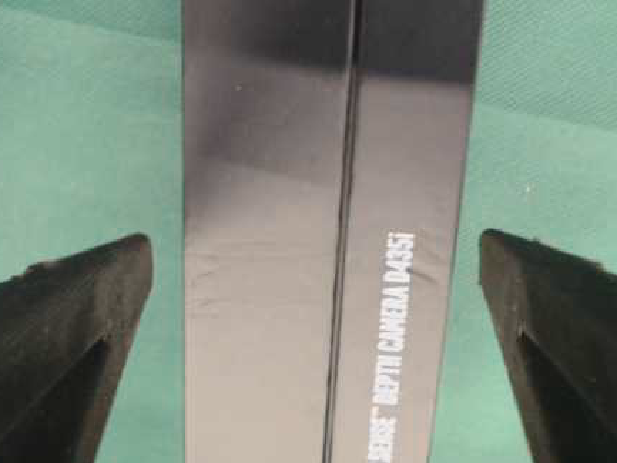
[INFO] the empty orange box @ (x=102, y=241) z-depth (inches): not in view
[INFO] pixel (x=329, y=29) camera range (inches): 6
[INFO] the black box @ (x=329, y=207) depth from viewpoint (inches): 7
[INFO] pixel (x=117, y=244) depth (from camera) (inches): 6
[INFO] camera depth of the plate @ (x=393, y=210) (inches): plate not found
